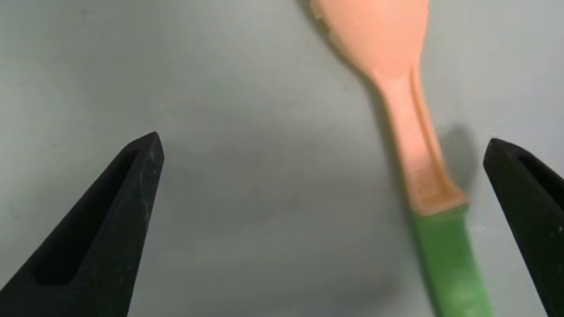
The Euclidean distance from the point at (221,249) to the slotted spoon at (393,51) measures 8 cm.
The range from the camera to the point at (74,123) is 14 cm.
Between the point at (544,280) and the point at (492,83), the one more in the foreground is the point at (544,280).
